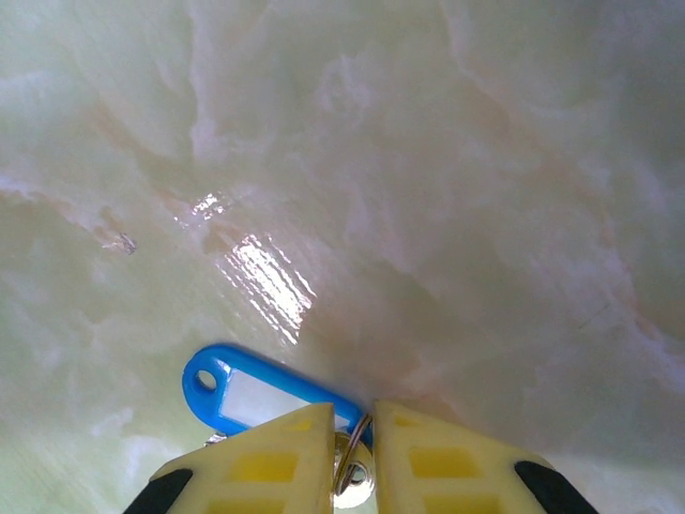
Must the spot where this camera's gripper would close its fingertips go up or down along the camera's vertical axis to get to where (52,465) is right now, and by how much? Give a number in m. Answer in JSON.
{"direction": "down", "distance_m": 0.024}

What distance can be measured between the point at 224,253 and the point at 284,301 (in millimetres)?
18

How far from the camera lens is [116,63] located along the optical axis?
0.301 ft

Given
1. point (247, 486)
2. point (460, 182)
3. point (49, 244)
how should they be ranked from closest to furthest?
1. point (247, 486)
2. point (460, 182)
3. point (49, 244)

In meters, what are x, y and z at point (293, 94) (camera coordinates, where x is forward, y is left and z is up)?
(0.085, 0.011, 0.033)

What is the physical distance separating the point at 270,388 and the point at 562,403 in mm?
64

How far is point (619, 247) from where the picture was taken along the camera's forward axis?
7.9 centimetres

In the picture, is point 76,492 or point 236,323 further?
point 76,492

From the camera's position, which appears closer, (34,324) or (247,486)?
(247,486)

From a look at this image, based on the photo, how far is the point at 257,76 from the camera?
0.282 feet

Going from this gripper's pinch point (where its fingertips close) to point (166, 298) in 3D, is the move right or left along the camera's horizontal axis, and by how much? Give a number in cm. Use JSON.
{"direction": "left", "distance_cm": 4.5}

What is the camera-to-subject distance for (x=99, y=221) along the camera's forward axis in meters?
0.100

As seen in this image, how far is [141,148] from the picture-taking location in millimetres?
94

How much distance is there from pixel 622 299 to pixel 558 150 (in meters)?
0.032

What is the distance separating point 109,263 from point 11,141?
3.8cm

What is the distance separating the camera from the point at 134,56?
0.091 m

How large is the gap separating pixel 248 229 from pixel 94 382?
63 mm

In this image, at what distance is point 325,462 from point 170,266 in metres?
0.058

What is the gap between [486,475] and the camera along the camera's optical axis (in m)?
0.061

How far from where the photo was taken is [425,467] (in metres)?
0.072

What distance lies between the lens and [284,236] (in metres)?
0.092

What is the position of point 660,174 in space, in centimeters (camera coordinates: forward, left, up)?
(7.5, -5.7, 1.5)

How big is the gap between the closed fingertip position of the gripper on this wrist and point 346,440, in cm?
0.6

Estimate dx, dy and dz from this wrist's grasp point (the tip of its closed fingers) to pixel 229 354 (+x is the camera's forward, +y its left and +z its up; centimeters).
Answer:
(0.5, 2.9, 1.4)

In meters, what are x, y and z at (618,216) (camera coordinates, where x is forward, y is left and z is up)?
(0.078, -0.051, 0.008)

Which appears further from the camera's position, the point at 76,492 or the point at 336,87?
the point at 76,492

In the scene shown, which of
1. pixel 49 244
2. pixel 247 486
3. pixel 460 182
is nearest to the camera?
pixel 247 486
